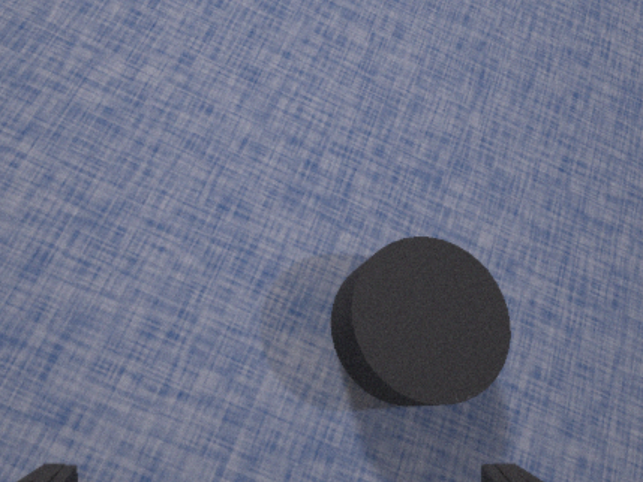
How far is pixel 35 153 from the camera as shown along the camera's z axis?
0.536ft

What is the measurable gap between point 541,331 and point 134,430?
151 mm

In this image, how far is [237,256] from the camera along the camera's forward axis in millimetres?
171

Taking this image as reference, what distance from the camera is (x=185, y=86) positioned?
0.19 metres

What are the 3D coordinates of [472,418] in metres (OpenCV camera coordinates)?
(0.052, 0.062, 0.176)

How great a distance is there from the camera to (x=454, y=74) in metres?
0.23

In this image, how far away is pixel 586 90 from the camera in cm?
24.5

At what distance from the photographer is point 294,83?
203 mm

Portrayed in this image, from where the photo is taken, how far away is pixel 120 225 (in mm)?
163

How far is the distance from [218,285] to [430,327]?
0.232ft

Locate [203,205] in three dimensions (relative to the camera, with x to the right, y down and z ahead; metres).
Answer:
(-0.042, -0.012, 0.174)

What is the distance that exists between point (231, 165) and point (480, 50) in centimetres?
12.9

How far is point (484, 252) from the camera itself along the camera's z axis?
0.658ft
